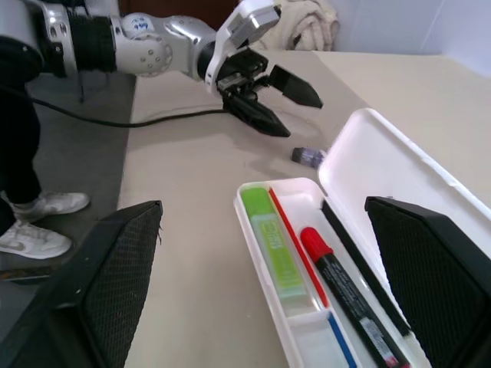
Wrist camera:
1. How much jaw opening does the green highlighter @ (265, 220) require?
0.8 in.
